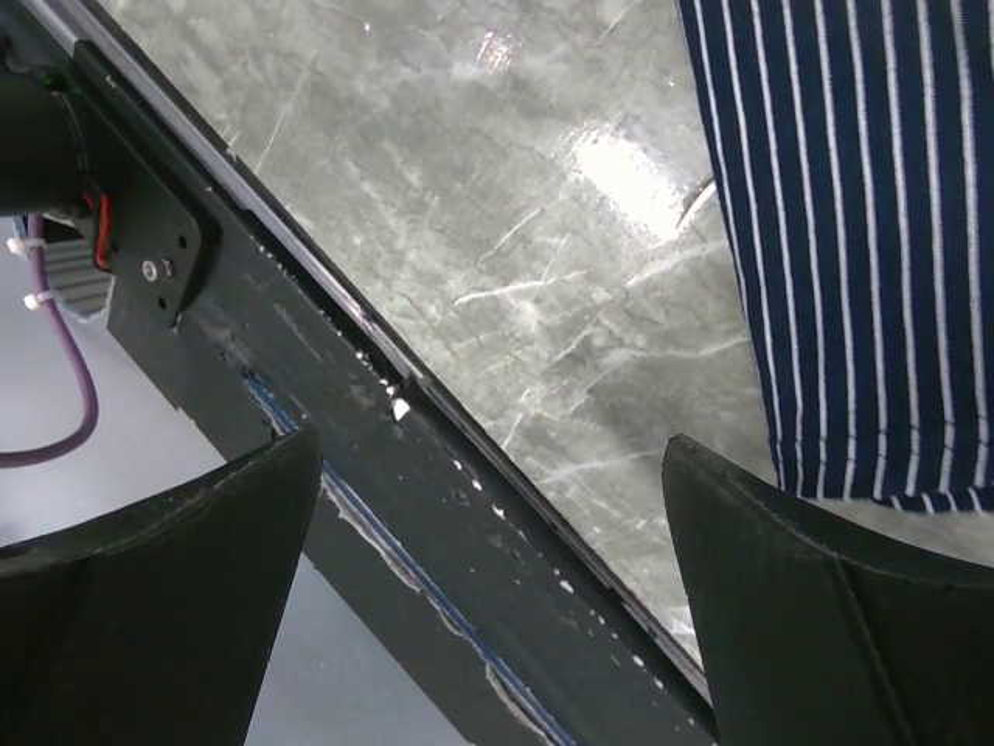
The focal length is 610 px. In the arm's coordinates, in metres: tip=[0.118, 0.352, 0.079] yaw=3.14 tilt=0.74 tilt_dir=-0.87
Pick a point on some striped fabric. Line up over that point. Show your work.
Striped fabric: at (847, 109)
Spot straight below the gripper: (597, 369)
Offset right in the image ≈ 0.063 m
Offset up in the image ≈ 0.078 m
Image right, in the arm's axes = (cos(yaw), sin(yaw)) = (cos(3.14), sin(3.14)) = (-1.000, 0.002)
Image up, in the arm's axes = (-sin(yaw), cos(yaw)) = (-0.002, -1.000)
Move = offset right × image right + offset up × image up = 0.063 × (-1.000, 0.002) + 0.078 × (-0.002, -1.000) = (-0.063, -0.078) m
Target = tip + move = (0.118, 0.352) + (-0.063, -0.078) = (0.055, 0.274) m
Length of the move = √((-0.063)² + (-0.078)²) = 0.100 m
Lined up before moving (within 0.02 m)? 0.100 ≥ 0.02, so no
